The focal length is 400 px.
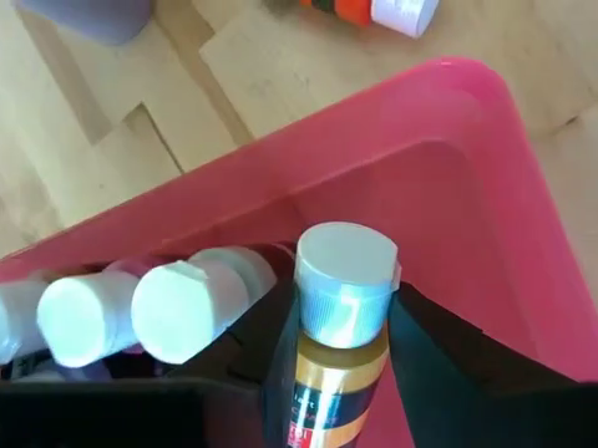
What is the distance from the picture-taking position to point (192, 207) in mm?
219

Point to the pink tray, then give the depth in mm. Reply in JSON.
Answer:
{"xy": [487, 187], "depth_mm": 175}

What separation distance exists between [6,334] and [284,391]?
4.02 inches

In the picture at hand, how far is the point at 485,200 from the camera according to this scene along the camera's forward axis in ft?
0.575

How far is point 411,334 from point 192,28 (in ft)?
0.681

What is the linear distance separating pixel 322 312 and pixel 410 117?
123 millimetres

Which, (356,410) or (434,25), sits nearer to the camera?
(356,410)

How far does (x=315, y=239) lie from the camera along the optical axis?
10.3 centimetres

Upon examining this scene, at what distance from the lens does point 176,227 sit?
0.222 m

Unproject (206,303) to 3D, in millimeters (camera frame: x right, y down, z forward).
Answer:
(-24, 21, 105)

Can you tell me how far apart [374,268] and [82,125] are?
0.223m

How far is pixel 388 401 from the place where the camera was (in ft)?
0.616

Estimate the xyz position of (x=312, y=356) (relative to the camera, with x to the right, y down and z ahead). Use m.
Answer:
(0.003, 0.032, 0.098)

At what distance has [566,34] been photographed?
0.544ft

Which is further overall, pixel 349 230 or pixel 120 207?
pixel 120 207

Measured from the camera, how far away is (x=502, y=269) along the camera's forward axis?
17.3 centimetres

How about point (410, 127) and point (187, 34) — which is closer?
point (410, 127)

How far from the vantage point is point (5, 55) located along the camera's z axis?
26.6 cm
